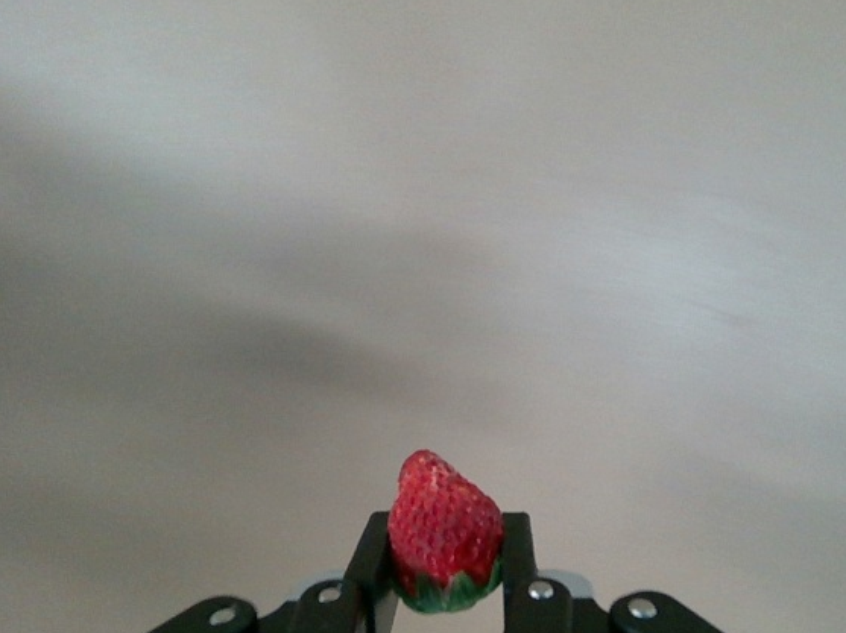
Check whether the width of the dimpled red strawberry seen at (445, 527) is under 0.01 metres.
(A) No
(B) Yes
A
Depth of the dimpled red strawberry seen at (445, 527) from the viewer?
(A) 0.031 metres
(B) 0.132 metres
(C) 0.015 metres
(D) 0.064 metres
B
